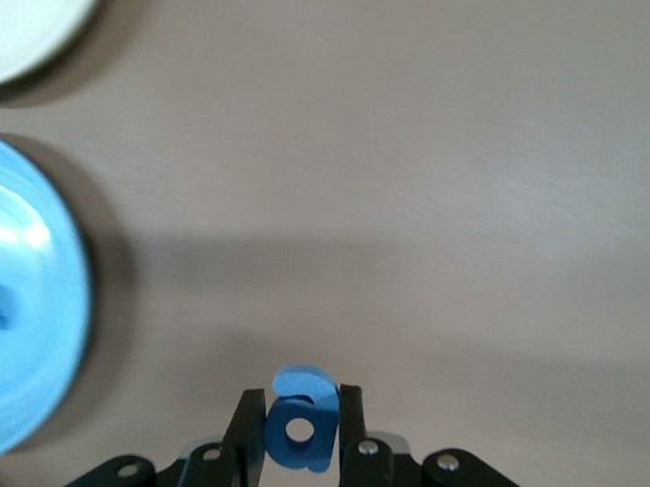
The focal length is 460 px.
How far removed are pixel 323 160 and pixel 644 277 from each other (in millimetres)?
192

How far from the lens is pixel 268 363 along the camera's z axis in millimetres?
280

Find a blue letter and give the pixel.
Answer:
[302,422]

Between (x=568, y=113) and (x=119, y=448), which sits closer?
(x=568, y=113)

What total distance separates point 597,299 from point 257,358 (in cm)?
19.9

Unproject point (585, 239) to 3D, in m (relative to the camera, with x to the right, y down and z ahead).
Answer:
(0.146, -0.002, 0.256)

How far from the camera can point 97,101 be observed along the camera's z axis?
0.280 meters

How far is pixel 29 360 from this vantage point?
287 millimetres

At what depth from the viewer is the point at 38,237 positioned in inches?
11.22

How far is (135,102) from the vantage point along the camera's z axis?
278 millimetres

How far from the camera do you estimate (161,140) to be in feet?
0.911

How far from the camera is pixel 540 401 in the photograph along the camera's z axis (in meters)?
0.263

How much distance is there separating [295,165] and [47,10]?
0.579ft

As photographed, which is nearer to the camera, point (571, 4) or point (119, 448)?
point (571, 4)

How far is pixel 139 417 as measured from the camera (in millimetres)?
289

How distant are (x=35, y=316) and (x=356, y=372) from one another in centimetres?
20.0

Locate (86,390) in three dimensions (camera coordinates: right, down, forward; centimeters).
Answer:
(-15.0, 9.3, 29.3)
